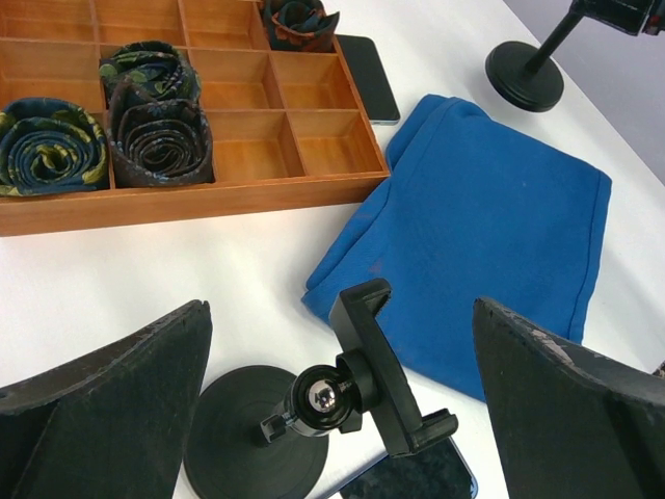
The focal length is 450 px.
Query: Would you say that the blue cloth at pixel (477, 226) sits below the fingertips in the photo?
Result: no
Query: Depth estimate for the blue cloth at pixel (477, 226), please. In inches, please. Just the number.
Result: 19.0
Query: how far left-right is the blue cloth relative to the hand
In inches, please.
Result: 5.7 right
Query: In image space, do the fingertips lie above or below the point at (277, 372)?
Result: above
